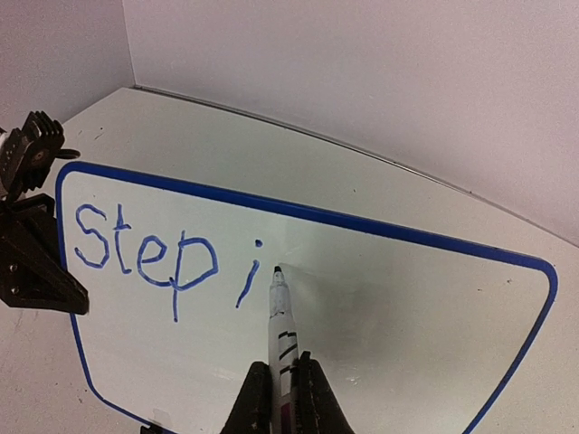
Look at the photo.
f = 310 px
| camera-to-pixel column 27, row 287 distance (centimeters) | 17.0 |
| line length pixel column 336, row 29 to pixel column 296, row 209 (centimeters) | 42.9 |
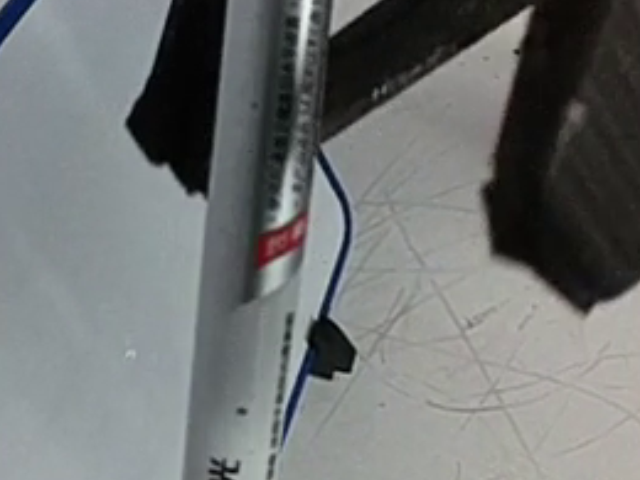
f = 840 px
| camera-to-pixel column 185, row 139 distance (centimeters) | 9.5 |
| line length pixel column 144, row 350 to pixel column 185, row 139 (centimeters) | 18.9 |
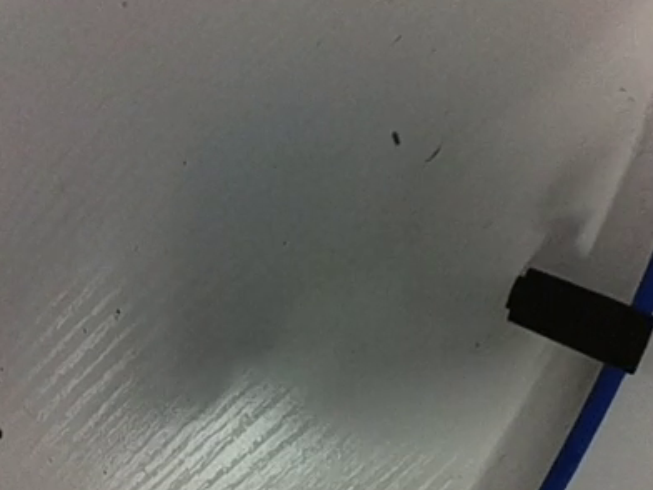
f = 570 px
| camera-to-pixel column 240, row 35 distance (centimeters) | 12.6 |
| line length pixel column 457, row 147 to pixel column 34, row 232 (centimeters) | 10.6 |
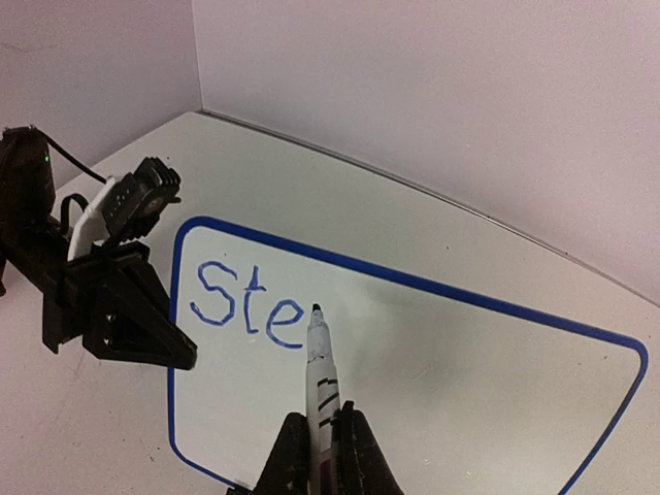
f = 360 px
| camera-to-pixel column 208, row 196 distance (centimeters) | 53.1 |
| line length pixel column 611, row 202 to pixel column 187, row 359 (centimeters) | 57.3 |
